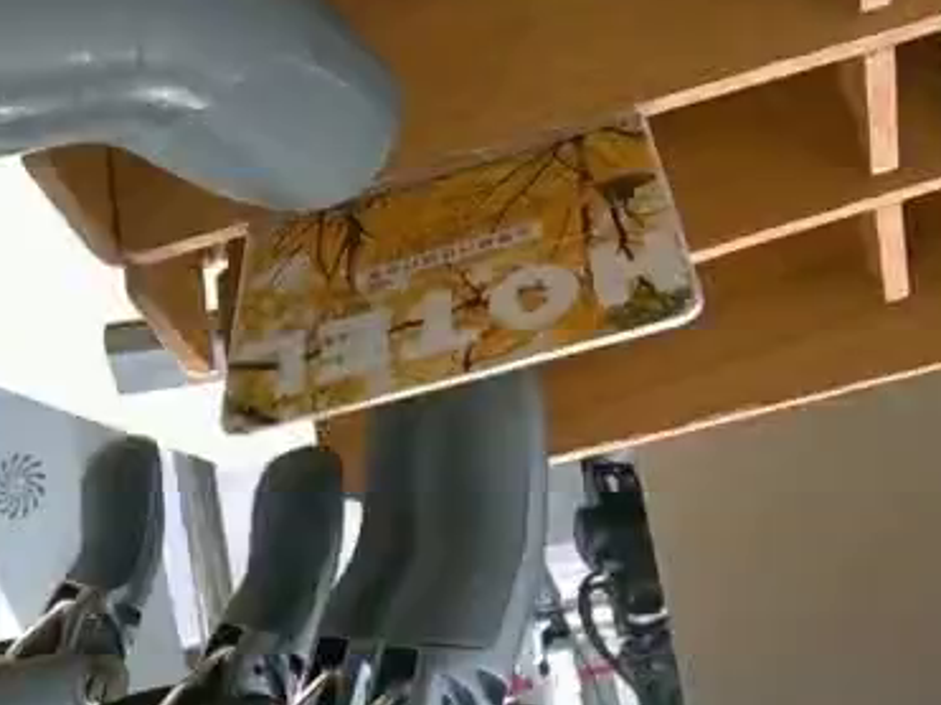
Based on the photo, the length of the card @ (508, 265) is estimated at 54 mm.
